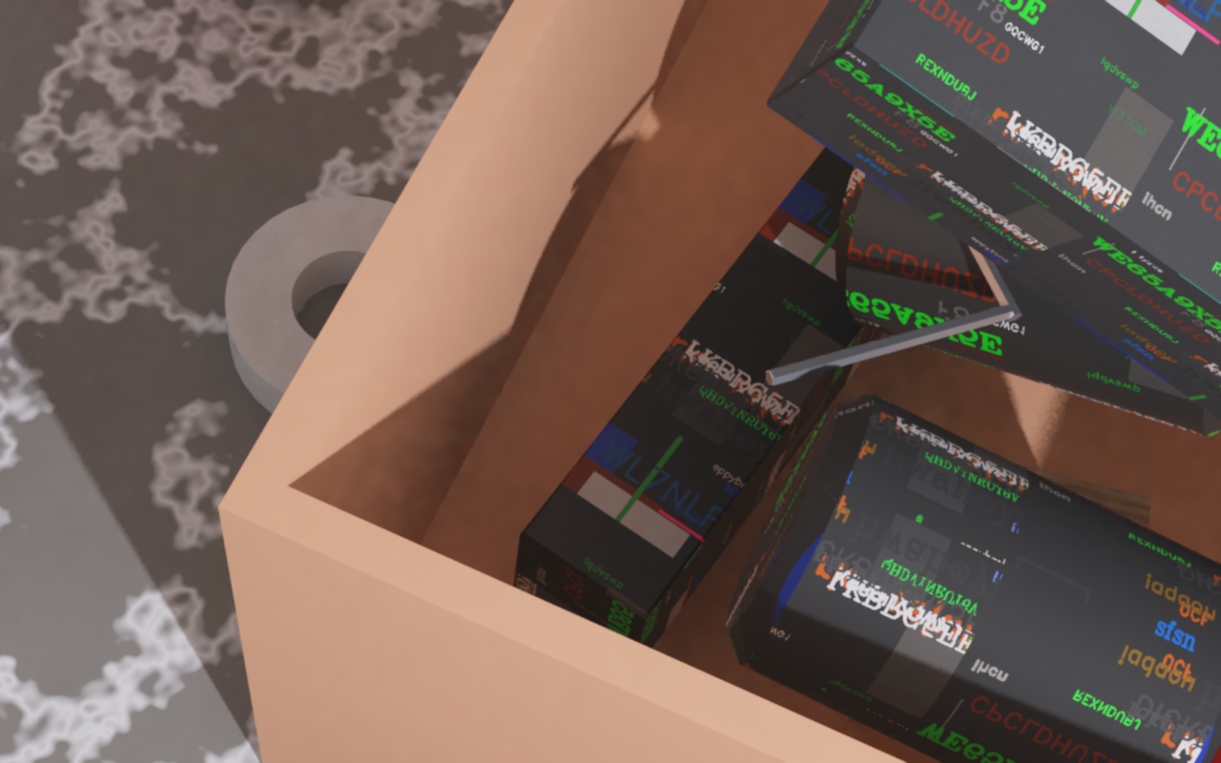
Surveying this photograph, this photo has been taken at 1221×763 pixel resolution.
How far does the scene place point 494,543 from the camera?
61.5 centimetres

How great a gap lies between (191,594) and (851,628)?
209 mm

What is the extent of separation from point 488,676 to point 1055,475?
191 mm

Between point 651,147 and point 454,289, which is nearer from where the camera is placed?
point 454,289

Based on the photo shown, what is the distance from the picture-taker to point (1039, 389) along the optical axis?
2.144 ft

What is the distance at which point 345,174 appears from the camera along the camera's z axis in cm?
67.0

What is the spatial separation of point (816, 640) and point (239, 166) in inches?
10.71

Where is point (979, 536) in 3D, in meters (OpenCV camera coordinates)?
(0.080, 0.034, 0.479)

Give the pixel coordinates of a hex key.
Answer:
[909, 338]

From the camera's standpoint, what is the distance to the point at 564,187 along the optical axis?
597mm

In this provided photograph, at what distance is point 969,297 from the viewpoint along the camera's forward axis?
549mm

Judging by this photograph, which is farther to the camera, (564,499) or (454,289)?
(564,499)

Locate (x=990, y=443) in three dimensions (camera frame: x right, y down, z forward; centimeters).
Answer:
(11.1, 1.8, 64.4)

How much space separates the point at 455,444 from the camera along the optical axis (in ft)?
1.972

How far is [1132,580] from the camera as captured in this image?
48.4 centimetres

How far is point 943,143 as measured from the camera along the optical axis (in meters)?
0.450

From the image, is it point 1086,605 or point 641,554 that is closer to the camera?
point 1086,605

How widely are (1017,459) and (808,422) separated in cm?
6.7
